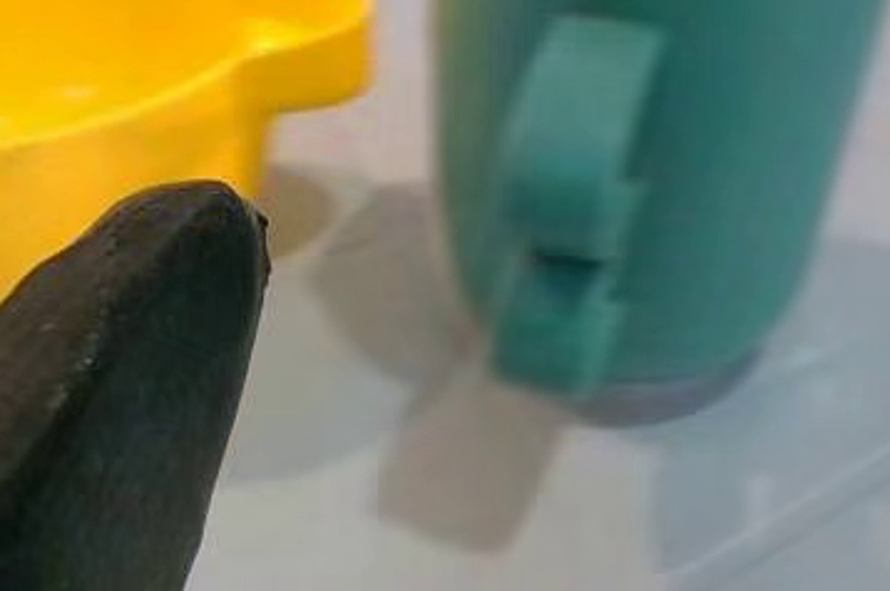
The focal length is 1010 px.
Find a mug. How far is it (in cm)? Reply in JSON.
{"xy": [662, 93], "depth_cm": 14.3}
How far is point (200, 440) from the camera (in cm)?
8.3
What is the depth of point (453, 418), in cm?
19.0
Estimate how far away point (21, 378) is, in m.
0.063
